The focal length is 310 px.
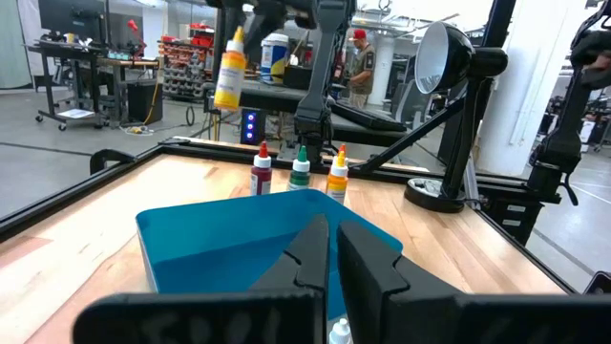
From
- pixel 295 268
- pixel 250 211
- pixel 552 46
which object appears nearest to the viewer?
pixel 295 268

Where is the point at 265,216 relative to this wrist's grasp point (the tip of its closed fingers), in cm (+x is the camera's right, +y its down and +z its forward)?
(-7.2, 4.1, 34.2)

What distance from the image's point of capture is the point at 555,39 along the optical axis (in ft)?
10.287

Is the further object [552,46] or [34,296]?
[552,46]

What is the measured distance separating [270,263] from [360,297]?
1.156 feet

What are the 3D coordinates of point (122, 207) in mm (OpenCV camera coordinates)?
(-311, 54, 514)

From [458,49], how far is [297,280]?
2.139 feet

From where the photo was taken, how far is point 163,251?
383 mm

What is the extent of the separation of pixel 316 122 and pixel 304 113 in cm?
3.5

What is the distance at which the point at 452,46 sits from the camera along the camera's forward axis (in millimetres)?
582

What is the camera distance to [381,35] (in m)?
4.069

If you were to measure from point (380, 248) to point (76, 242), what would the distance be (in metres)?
0.482

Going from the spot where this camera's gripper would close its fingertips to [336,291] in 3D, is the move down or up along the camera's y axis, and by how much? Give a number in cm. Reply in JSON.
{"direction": "down", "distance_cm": 10.2}

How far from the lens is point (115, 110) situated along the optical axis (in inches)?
138.31

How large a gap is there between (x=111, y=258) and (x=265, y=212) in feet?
0.680

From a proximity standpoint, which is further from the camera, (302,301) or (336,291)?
(336,291)

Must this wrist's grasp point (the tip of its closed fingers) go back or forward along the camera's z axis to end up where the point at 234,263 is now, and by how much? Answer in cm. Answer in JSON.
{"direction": "forward", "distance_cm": 29.3}

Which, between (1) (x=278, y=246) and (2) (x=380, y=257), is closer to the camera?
(2) (x=380, y=257)

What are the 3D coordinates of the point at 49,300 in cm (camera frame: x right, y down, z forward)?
(-27.4, 13.2, 32.3)

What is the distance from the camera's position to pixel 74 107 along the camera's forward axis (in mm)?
3620

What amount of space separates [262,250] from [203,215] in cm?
9.7

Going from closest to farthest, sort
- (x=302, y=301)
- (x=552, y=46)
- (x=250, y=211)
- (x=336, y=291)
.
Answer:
(x=302, y=301) < (x=336, y=291) < (x=250, y=211) < (x=552, y=46)

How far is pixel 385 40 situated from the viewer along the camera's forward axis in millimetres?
4062

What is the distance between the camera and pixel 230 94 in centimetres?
44.0

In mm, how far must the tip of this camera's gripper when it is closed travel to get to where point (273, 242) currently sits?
363

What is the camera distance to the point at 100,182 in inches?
23.03

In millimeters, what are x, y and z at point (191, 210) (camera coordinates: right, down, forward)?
(-147, 44, 388)
